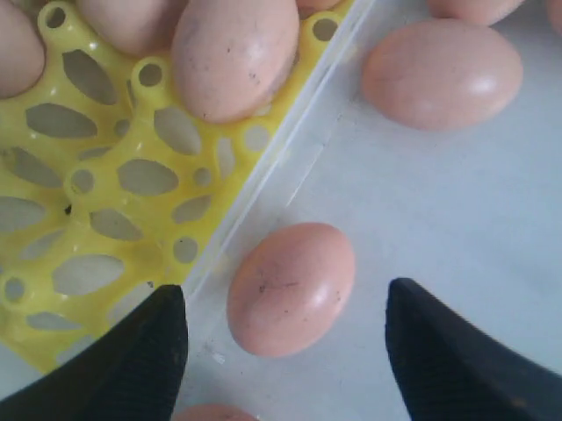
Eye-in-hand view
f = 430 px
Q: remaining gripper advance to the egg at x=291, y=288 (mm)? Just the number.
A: 33
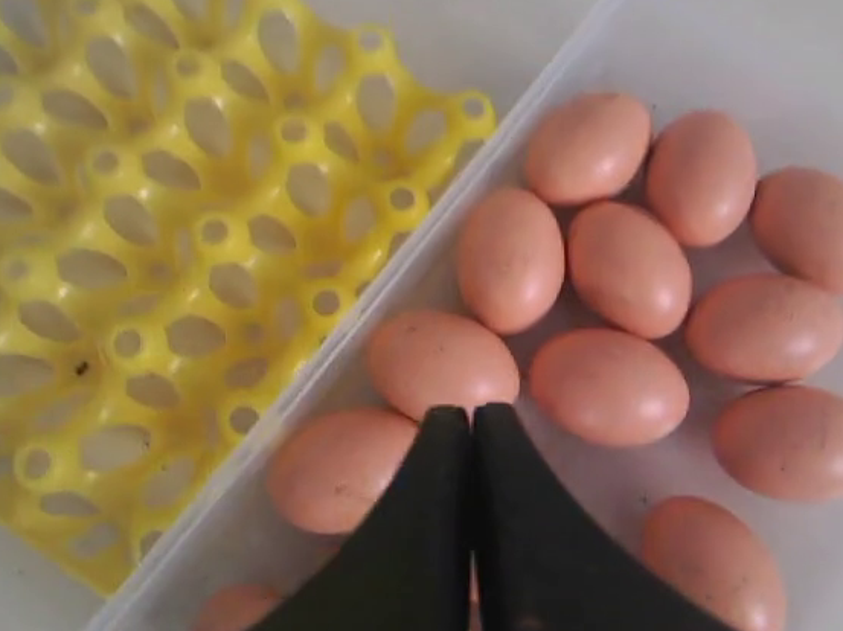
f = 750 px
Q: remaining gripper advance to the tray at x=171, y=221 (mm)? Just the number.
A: 175
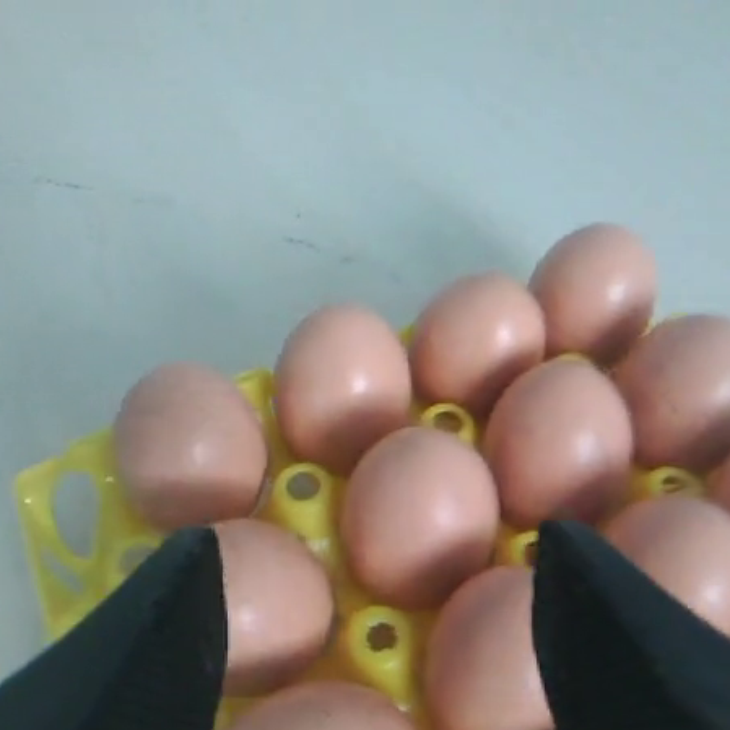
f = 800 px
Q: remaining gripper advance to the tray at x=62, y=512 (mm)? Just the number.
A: 127
